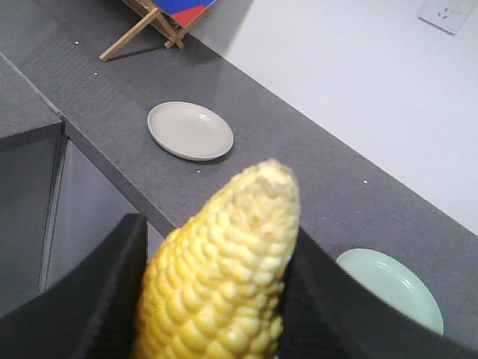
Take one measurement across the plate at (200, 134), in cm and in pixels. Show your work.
Real span ≈ 19.6 cm
Opposite edges: (147, 117), (231, 145)
Apparent span = √((231 - 147)² + (145 - 117)²) = 89 px
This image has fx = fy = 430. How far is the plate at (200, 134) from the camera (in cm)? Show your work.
Distance = focal length × real span / apparent span = 430 × 19.6 / 89 = 94.7 cm
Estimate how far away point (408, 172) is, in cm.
107.5
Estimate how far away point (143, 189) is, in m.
0.807
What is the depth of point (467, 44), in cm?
91.3
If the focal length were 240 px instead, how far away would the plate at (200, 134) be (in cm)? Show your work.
Distance = focal length × real span / apparent span = 240 × 19.6 / 89 = 52.9 cm
